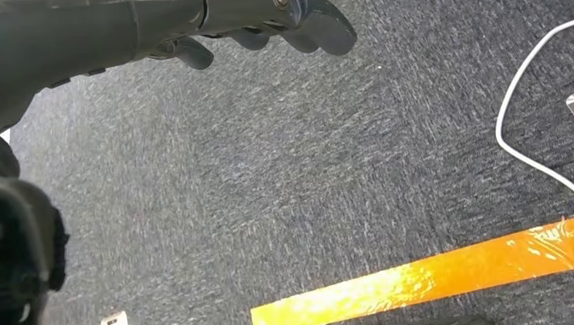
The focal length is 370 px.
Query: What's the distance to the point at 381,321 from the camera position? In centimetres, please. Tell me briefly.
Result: From where the picture was taken, the point at 381,321 is about 55.6 cm away.
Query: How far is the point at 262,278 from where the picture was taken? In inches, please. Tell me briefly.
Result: The point at 262,278 is at a depth of 27.7 in.
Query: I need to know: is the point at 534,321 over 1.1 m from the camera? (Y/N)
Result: N
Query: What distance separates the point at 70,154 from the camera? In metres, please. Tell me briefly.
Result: Relative to the camera, the point at 70,154 sits at a depth of 1.311 m.
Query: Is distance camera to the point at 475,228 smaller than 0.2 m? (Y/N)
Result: N
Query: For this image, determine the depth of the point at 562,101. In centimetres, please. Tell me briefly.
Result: Looking through the camera, the point at 562,101 is about 50.0 cm away.
